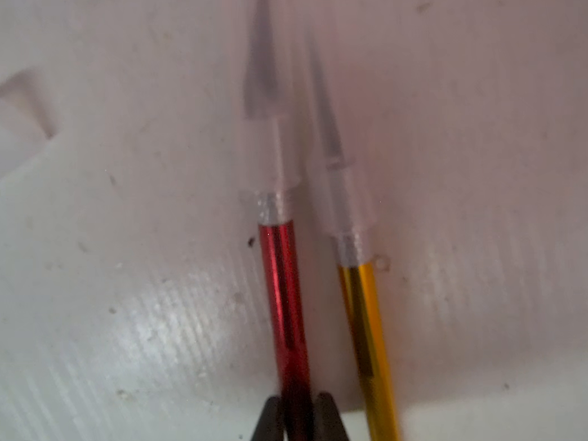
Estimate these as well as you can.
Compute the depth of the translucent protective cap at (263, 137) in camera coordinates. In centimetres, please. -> Maybe 7.9 centimetres.
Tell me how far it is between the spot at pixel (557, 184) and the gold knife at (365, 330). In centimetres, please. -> My estimate is 5.2 centimetres.
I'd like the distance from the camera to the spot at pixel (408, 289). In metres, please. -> Its depth is about 0.091 metres.
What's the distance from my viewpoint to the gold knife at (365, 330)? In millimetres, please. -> The gold knife at (365, 330) sits about 86 millimetres away.
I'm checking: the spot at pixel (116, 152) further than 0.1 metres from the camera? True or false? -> False.
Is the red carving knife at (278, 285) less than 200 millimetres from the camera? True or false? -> True.
